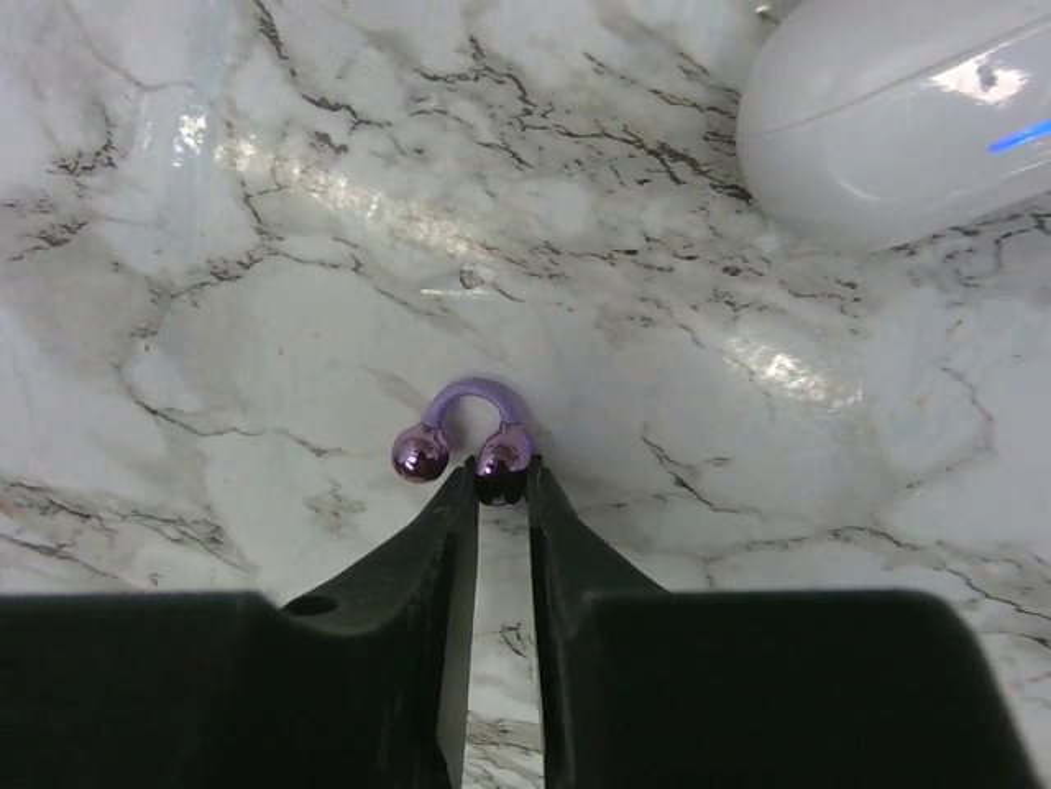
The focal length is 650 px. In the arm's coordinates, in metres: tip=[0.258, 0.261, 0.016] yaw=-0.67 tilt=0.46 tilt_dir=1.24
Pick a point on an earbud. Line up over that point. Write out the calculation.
Earbud: pixel (421, 447)
Where the gripper would land: (503, 483)
Gap right in the image ≈ -0.017 m
Gap up in the image ≈ 0.011 m
Image right, in the arm's axes = (cos(yaw), sin(yaw)) = (cos(-0.67), sin(-0.67)) = (0.784, -0.621)
Image up, in the arm's axes = (-sin(yaw), cos(yaw)) = (0.621, 0.784)
Move = gap right × image right + gap up × image up = -0.017 × (0.784, -0.621) + 0.011 × (0.621, 0.784) = (-0.006, 0.019) m
New position = tip + move = (0.258, 0.261) + (-0.006, 0.019) = (0.252, 0.280) m
Length of the move = √((-0.006)² + 0.019²) = 0.01992 m
Already lined up (within 0.02 m)? 0.01992 < 0.02, so yes
